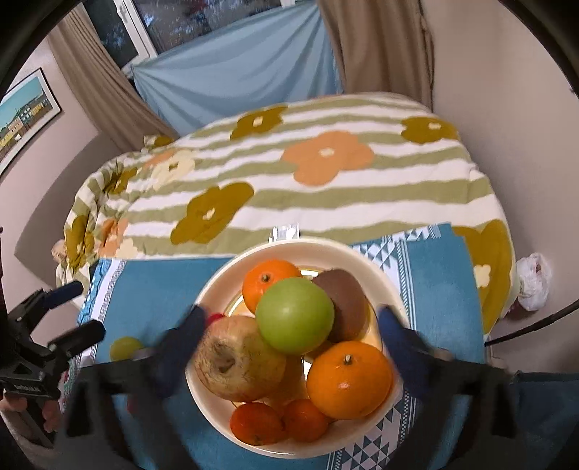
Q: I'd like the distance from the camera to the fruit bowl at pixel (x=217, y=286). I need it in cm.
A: 21.9 cm, roughly.
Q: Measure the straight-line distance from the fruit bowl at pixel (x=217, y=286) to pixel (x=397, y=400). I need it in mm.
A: Straight line: 205 mm.
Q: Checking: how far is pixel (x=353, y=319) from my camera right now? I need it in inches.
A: That's 6.3 in.
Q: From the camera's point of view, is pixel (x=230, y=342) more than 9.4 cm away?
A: Yes
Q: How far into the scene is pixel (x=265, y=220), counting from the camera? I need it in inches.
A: Roughly 22.0 in from the viewpoint.
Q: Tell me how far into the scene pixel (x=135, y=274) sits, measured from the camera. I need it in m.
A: Pixel (x=135, y=274) sits about 0.318 m away.
